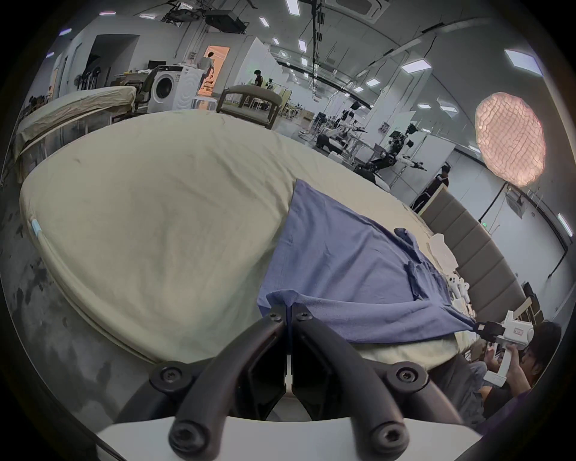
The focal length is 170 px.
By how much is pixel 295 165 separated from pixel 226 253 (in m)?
0.48

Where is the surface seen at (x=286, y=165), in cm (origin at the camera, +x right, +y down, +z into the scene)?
(-0.8, -22.6, 56.2)

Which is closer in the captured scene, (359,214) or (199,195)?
(199,195)

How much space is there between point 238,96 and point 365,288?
7.22 meters

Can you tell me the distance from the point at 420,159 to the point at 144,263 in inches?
157.43

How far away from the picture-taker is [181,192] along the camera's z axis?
26.8 centimetres

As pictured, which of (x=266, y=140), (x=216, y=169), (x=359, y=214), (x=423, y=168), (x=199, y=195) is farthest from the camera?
(x=423, y=168)

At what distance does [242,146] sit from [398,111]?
6.67 m

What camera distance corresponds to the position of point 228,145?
50.6 centimetres

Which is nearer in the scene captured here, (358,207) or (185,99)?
(358,207)

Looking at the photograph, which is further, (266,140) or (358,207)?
(266,140)

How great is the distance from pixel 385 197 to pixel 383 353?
99.5 centimetres

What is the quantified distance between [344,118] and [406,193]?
2.25 m

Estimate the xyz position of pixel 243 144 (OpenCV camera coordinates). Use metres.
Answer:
(-0.166, -0.320, 0.564)

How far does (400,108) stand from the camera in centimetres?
407.2

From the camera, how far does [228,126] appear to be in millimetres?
694

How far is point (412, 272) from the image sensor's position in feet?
1.29

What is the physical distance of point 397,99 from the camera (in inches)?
154.41

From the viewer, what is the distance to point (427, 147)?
2386 millimetres

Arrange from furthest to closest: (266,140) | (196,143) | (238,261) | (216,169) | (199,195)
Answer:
(266,140)
(196,143)
(216,169)
(199,195)
(238,261)

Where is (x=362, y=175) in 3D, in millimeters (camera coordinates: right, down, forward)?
(1249, -926, 2586)

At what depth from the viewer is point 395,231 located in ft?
1.94

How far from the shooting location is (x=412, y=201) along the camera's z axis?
8.397ft
